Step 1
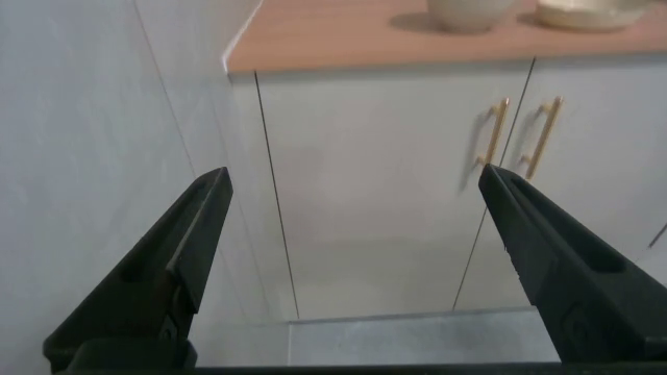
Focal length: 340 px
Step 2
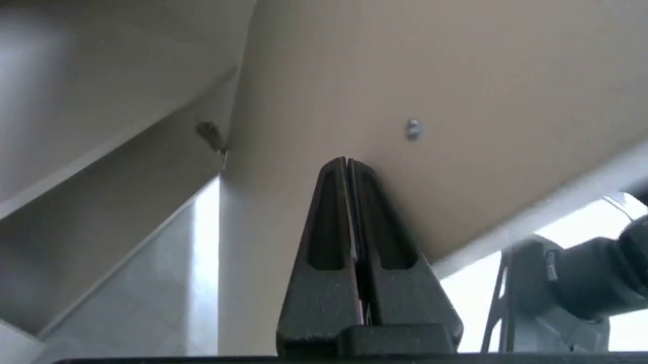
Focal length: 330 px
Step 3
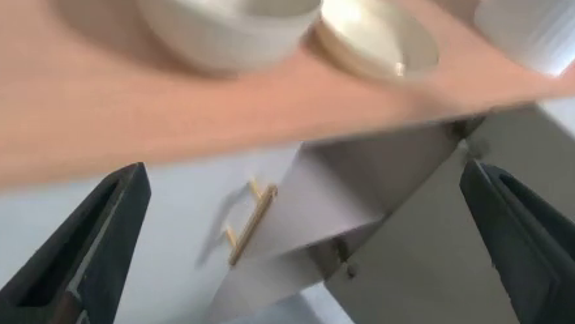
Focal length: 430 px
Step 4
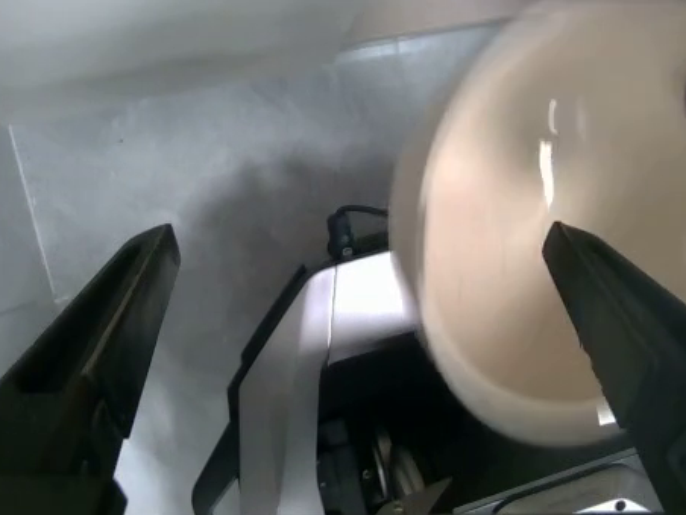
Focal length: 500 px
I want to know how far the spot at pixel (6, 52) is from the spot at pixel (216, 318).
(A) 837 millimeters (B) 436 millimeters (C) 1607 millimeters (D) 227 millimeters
B
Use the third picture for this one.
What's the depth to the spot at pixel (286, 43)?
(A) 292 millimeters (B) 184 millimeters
A
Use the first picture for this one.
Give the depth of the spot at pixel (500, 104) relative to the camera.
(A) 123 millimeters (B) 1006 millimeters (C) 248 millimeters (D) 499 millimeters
D
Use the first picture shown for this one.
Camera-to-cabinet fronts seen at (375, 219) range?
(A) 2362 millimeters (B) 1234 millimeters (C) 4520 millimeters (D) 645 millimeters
D
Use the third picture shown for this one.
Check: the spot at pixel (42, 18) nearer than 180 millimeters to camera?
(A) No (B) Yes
A
